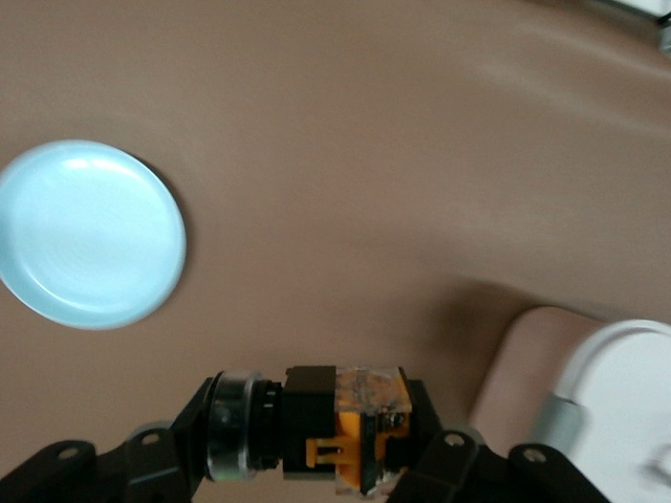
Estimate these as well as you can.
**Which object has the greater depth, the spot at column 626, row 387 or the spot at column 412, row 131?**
the spot at column 412, row 131

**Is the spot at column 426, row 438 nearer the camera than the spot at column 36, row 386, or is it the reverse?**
the spot at column 426, row 438

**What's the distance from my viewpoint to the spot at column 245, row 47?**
about 16.0in

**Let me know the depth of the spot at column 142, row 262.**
about 16.5in

